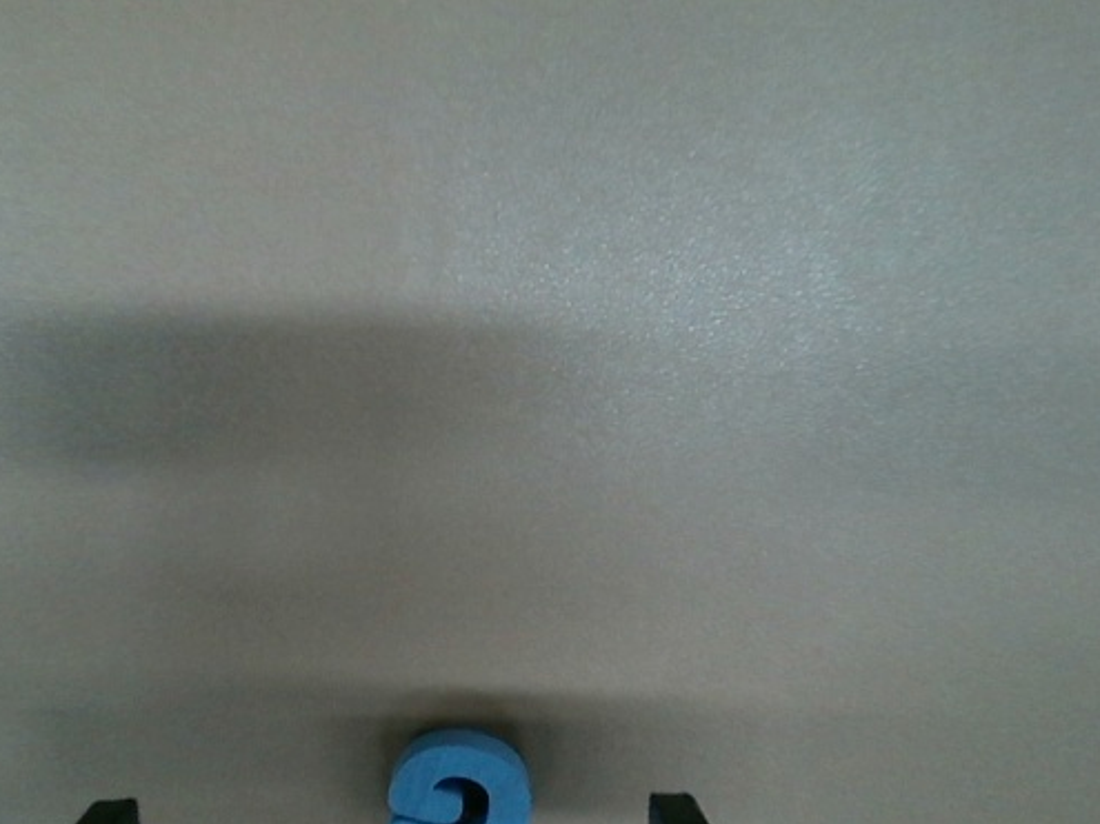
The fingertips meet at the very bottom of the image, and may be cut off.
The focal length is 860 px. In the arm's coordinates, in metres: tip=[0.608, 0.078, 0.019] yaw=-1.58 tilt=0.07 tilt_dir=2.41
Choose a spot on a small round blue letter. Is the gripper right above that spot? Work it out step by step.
Small round blue letter: pixel (463, 800)
Spot straight below the gripper: (401, 781)
Offset right in the image ≈ 0.013 m
Offset up in the image ≈ -0.006 m
Image right, in the arm's axes = (cos(yaw), sin(yaw)) = (cos(-1.58), sin(-1.58)) = (-0.009, -1.000)
Image up, in the arm's axes = (-sin(yaw), cos(yaw)) = (1.000, -0.009)
Move = offset right · image right + offset up · image up = 0.013 · (-0.009, -1.000) + (-0.006) · (1.000, -0.009) = (-0.006, -0.013) m
New position = tip + move = (0.608, 0.078) + (-0.006, -0.013) = (0.602, 0.065) m
Length of the move = √((-0.006)² + (-0.013)²) = 0.014 m
Lined up (within 0.02 m)? 0.014 < 0.02, so yes
